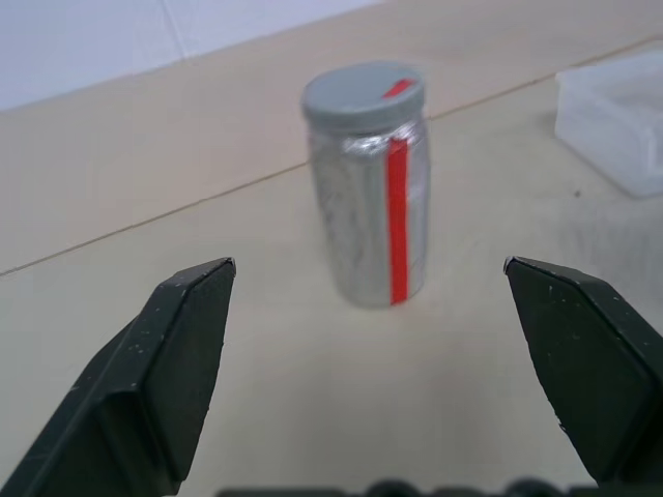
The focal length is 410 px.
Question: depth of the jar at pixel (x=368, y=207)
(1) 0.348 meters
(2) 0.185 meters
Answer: 2

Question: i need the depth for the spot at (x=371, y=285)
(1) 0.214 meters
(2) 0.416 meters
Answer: 1

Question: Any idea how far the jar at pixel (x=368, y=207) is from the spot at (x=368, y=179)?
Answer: 0.015 meters

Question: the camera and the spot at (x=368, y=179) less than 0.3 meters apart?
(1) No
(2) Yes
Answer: 2

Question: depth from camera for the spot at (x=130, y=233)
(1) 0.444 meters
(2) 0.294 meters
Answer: 2

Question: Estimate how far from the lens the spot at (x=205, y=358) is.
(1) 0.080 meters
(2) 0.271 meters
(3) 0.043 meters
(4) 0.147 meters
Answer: 1

